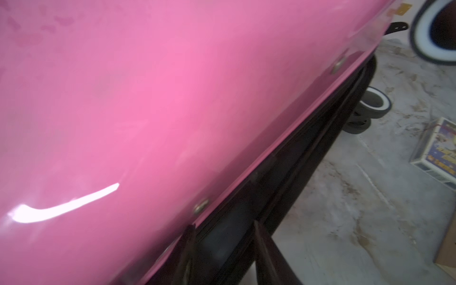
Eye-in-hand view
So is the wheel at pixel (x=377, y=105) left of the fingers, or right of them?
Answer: right
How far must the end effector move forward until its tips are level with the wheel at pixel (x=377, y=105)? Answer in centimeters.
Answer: about 18.5 cm
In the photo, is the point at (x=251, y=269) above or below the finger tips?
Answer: below
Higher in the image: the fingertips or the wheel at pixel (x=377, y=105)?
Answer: the wheel at pixel (x=377, y=105)
